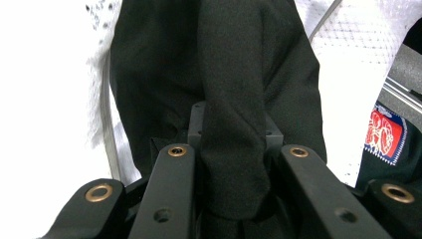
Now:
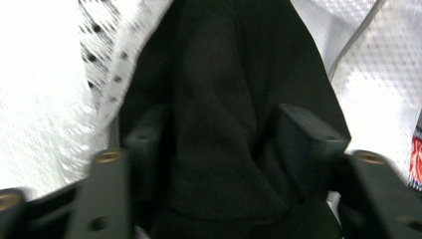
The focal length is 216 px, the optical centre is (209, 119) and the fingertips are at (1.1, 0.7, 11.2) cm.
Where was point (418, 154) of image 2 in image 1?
[383, 129]
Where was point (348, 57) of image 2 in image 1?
[322, 32]
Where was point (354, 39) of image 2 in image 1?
[328, 15]
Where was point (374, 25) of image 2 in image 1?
[345, 3]
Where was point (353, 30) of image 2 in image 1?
[329, 9]
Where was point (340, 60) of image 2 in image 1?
[315, 34]
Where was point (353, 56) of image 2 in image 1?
[326, 31]
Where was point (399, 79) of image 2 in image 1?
[366, 54]
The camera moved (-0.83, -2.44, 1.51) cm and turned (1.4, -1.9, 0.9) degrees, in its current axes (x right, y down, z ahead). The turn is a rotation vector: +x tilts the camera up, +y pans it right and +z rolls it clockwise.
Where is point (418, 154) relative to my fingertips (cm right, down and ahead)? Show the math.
Match in image 1: (383, 129)
Lens distortion: small
Without the rotation = (383, 129) rotated by (-1.4, 1.9, -0.9) degrees = (396, 132)
Shift in x = 396 - 418 = -22 px
Pixels from centre = 396 - 209 = 187 px
Depth = (focal length · move right - pixels from centre · move ahead) / shift = (216 · (-0.83) - 187 · 1.51) / (-22) = (-179.28 - 282.37) / (-22) = -461.65 / (-22) = 21.0 cm
Right of the camera ≈ 20.5 cm
Down from the camera ≈ 3.5 cm
From the fingertips = (right, down, depth) - fingertips = (20.5, 3.5, 21.0) - (1.1, 0.7, 11.2) = (19.4, 2.8, 9.8) cm
Would closing now pinch that exact spot? no
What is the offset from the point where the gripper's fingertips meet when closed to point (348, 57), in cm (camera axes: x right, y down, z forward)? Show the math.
Match in image 1: (322, 32)
Lens distortion: small
Without the rotation = (322, 32) rotated by (-1.4, 1.9, -0.9) degrees = (329, 35)
Shift in y = 35 - 57 = -22 px
Pixels from centre = 35 - 119 = -84 px
Depth = (focal length · move down - pixels from centre · move ahead) / shift = (216 · (-2.44) - (-84) · 1.51) / (-22) = (-527.04 - (-126.84)) / (-22) = -400.2 / (-22) = 18.2 cm
Right of the camera = (x - centre x) · depth / focal length = (348 - 209) · 18.2 / 216 = 11.7 cm
Down from the camera = (y - centre y) · depth / focal length = (57 - 119) · 18.2 / 216 = -5.2 cm
From the fingertips = (right, down, depth) - fingertips = (11.7, -5.2, 18.2) - (1.1, 0.7, 11.2) = (10.6, -5.9, 7.0) cm
Would closing now pinch that exact spot? no
